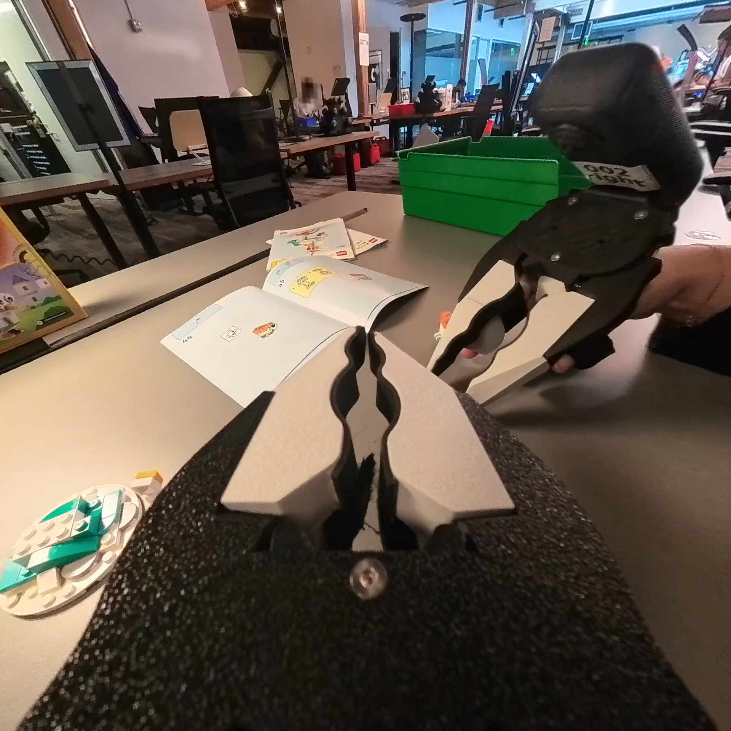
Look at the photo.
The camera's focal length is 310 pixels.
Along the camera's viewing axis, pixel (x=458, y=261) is 414 millimeters out.
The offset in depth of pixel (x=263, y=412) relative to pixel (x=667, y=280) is -103 millimeters.
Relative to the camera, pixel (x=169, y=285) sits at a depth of 422 millimeters.
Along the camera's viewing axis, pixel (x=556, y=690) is 39 millimeters out.
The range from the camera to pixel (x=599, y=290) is 170 millimeters.
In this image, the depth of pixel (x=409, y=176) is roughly 540 millimeters.
